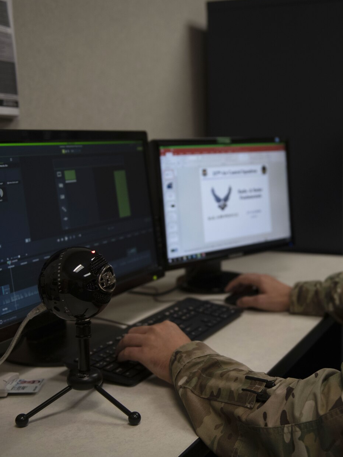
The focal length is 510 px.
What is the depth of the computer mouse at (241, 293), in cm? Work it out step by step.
Edges: (225, 302), (257, 287)
True span across the line of sight ≈ 9.6 cm
Apparent span = sqrt((257 - 225)^2 + (302 - 287)^2) = 35 px
Distance = focal length * true span / apparent span = 510 * 9.6 / 35 = 139.9 cm
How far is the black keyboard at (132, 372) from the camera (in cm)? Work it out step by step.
Edges: (104, 379), (240, 308)
True span across the line of sight ≈ 34.2 cm
Apparent span = sqrt((240 - 104)^2 + (379 - 308)^2) = 153 px
Distance = focal length * true span / apparent span = 510 * 34.2 / 153 = 114.0 cm
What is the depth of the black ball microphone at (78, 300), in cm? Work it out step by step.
Edges: (95, 251), (18, 426)
True span across the line of sight ≈ 29.3 cm
Apparent span = sqrt((95 - 18)^2 + (426 - 251)^2) = 191 px
Distance = focal length * true span / apparent span = 510 * 29.3 / 191 = 78.2 cm
